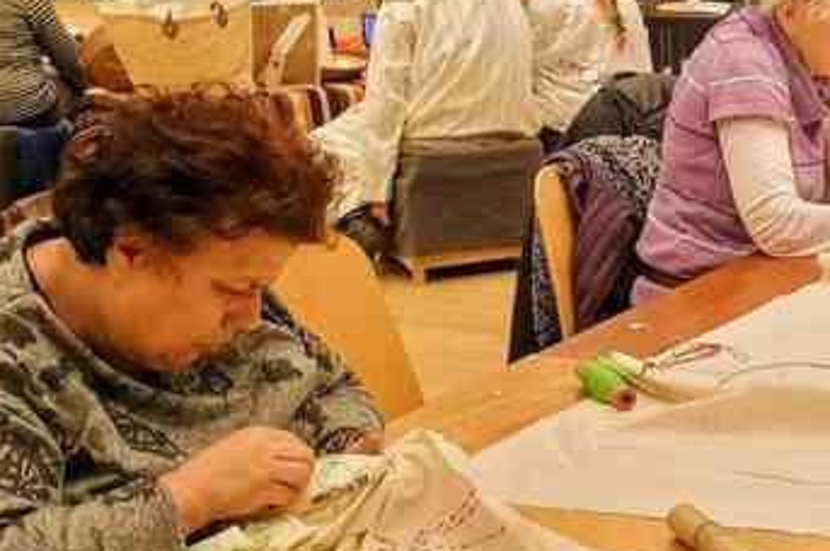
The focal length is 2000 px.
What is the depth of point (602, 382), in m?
2.643
